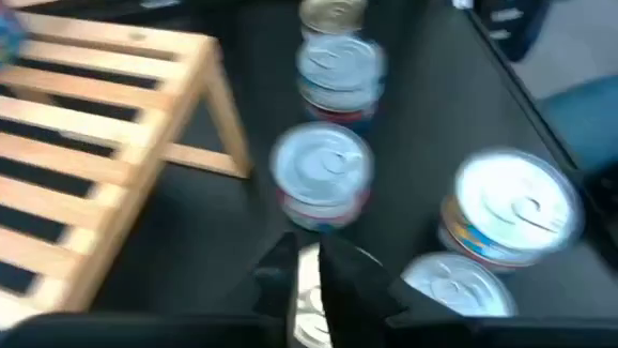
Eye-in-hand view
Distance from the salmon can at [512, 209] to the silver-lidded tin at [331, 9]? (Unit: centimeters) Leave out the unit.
31.6

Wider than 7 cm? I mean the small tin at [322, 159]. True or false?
true

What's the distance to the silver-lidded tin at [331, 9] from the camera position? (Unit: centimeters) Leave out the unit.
43.3

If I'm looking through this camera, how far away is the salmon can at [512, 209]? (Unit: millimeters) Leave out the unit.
257

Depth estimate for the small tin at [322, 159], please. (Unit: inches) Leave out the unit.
12.1

